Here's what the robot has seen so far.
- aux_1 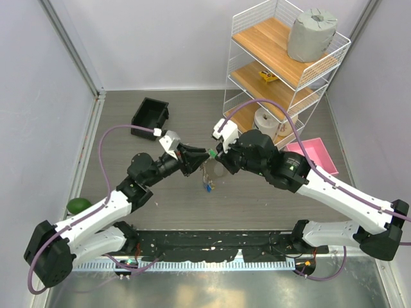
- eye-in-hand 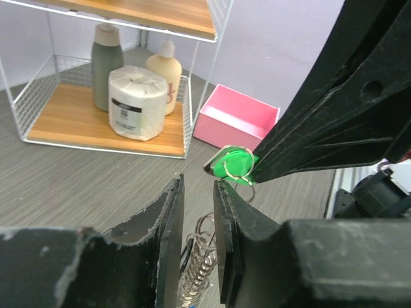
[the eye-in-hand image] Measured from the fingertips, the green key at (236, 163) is 25 mm away.
